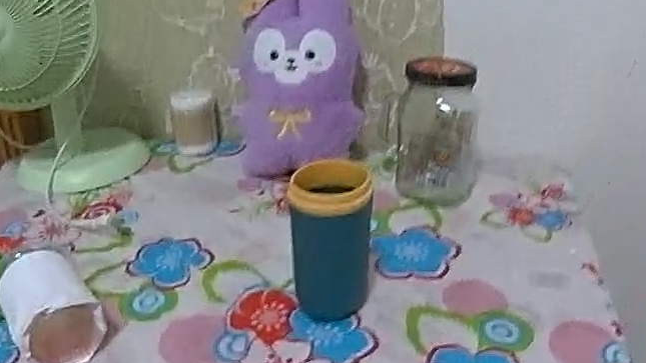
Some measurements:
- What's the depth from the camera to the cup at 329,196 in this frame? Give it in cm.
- 41.1 cm
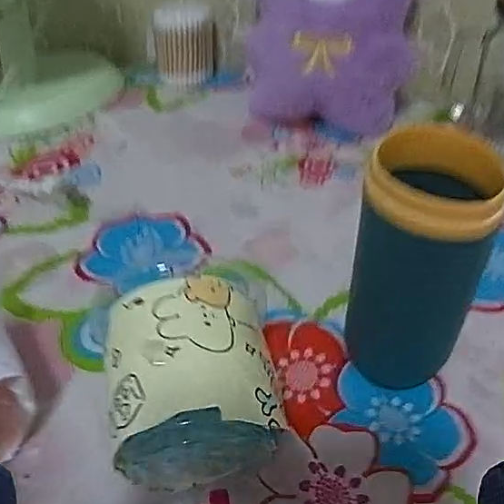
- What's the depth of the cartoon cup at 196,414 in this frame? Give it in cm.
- 18.0 cm
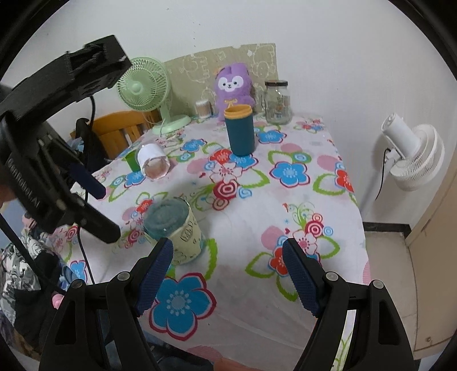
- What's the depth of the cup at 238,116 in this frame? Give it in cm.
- 32.8 cm
